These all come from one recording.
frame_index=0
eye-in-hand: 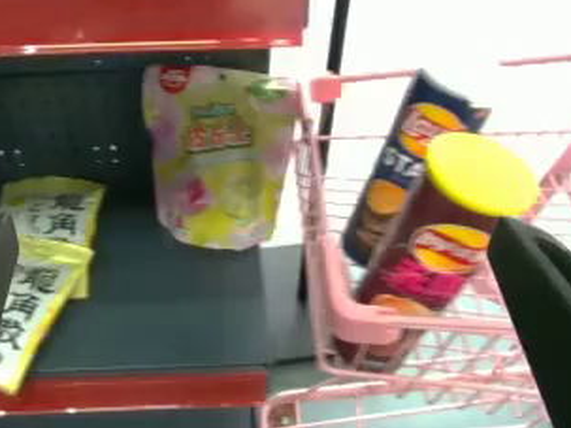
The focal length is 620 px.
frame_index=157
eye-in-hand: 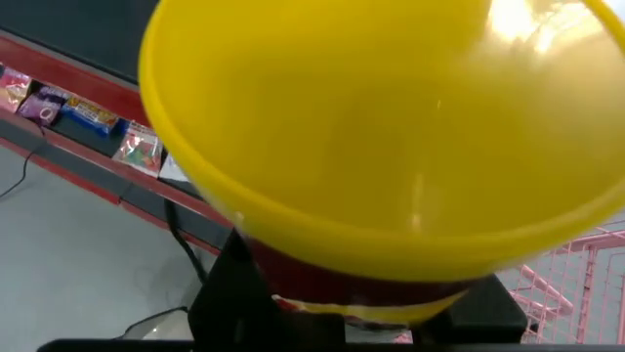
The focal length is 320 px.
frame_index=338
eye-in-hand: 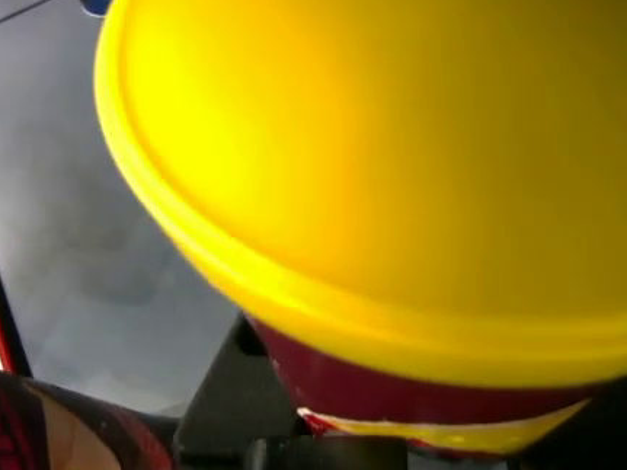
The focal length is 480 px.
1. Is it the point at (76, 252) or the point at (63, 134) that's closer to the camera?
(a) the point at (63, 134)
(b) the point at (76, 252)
b
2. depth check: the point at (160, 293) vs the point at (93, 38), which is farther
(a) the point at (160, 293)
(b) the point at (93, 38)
b
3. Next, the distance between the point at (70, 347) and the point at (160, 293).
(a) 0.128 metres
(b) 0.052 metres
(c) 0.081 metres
b
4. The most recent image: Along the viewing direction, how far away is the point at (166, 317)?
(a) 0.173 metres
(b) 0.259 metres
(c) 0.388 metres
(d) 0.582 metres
b
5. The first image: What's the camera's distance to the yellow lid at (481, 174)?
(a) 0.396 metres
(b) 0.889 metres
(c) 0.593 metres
a
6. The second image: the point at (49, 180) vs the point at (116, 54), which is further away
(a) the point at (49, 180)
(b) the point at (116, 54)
a
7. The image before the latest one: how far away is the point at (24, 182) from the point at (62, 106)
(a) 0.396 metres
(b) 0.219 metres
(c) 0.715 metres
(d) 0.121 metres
c
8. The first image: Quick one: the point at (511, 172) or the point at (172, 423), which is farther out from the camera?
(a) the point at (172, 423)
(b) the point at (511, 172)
a
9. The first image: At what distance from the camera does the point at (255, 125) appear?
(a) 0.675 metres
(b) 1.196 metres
a
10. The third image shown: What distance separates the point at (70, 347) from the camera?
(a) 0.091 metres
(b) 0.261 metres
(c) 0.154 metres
b
